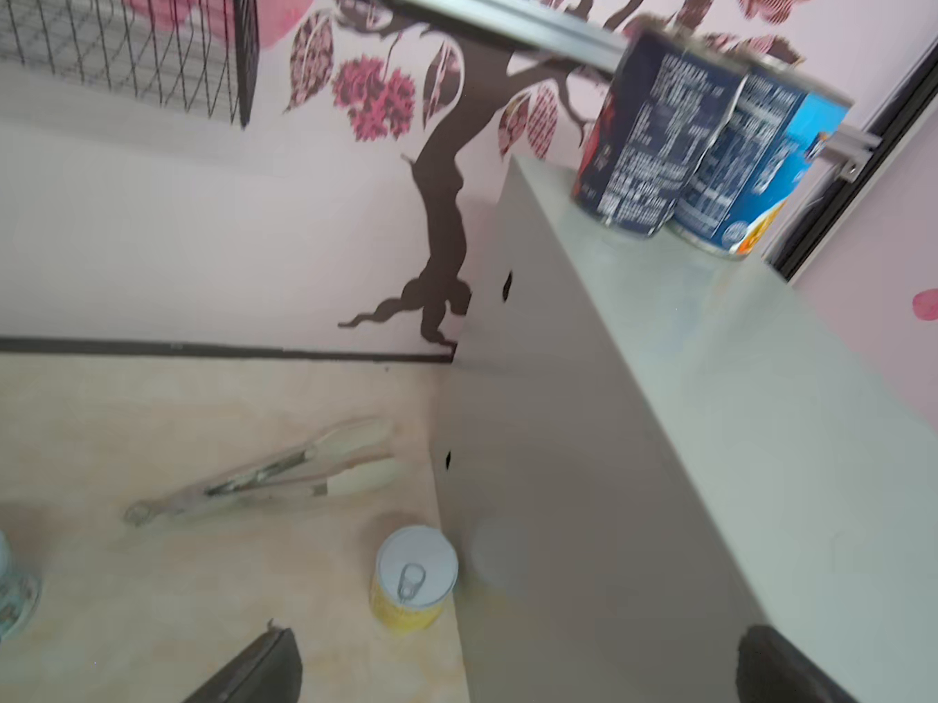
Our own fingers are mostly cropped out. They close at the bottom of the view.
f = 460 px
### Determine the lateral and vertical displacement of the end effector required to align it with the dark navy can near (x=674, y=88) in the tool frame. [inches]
right: 3.8 inches, up: 4.5 inches

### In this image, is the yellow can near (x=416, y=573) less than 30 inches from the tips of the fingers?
yes

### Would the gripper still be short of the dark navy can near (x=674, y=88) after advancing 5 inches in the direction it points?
yes

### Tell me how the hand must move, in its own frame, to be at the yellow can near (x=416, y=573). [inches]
left: 3.3 inches, down: 9.4 inches, forward: 9.8 inches

